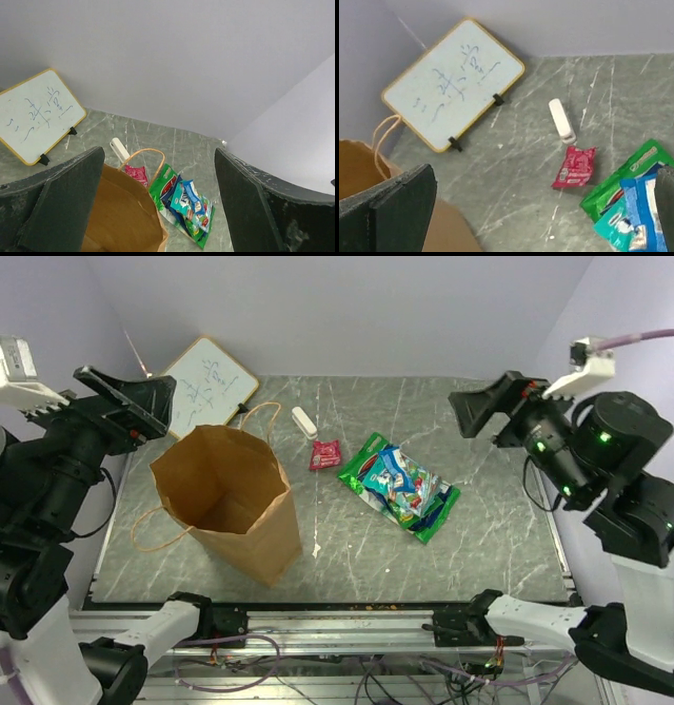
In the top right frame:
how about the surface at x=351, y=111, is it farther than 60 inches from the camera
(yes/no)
No.

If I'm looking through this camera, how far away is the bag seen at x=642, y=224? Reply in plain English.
I'd say 19.0 inches.

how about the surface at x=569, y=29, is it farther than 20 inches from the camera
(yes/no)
Yes.

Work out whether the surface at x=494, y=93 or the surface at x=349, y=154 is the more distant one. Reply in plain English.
The surface at x=494, y=93 is deeper.

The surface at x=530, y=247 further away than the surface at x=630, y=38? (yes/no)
No.

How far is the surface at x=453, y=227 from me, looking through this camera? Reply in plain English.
Estimated at 26.1 inches.

